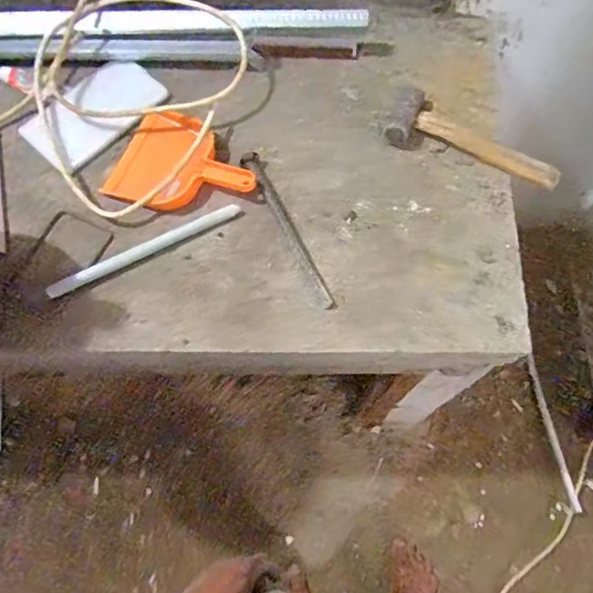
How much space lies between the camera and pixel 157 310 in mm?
679

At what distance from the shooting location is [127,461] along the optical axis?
49.83 inches

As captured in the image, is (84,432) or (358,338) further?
(84,432)

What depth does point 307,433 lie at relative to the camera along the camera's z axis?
4.229 ft

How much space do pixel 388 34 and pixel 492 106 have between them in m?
0.211

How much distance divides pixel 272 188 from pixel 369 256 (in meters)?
0.175

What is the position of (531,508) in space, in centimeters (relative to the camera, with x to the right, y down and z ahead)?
(56.7, 51.2, 120.1)

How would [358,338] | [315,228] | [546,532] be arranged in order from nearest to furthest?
[358,338]
[315,228]
[546,532]

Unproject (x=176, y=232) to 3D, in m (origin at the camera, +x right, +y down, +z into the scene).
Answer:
(-0.169, -0.089, 0.716)

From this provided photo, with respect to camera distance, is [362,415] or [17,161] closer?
[17,161]

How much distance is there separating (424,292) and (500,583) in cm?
88.3

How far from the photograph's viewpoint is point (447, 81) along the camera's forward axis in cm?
80.9

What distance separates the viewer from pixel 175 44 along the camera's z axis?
80.0 cm

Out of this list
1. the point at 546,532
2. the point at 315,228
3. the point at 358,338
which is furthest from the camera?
the point at 546,532

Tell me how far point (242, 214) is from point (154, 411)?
774 millimetres

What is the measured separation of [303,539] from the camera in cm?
121.6

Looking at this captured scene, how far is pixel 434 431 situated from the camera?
1.247 meters

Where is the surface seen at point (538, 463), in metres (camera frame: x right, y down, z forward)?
(0.599, 0.414, 1.237)

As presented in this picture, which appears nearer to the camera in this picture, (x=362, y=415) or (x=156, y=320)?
(x=156, y=320)

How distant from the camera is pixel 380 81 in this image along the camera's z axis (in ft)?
2.678

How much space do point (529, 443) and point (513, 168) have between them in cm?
80.7

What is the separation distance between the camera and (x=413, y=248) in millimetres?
698

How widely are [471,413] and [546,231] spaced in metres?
0.510
